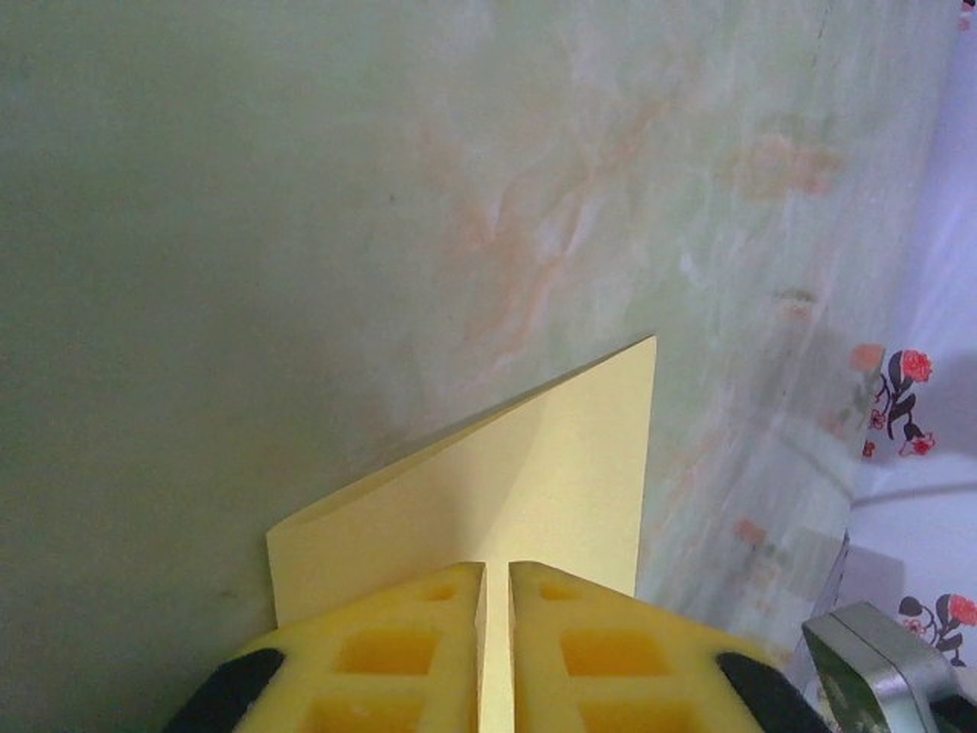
Tell me the horizontal and vertical moves to align the end effector with the yellow paper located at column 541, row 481. I need it in centimetres.
right: 0.8 / up: 0.0
How far past the fingertips, in the pointing direction, is the yellow paper? I need it in centimetres. Leave out the unit.
1.8
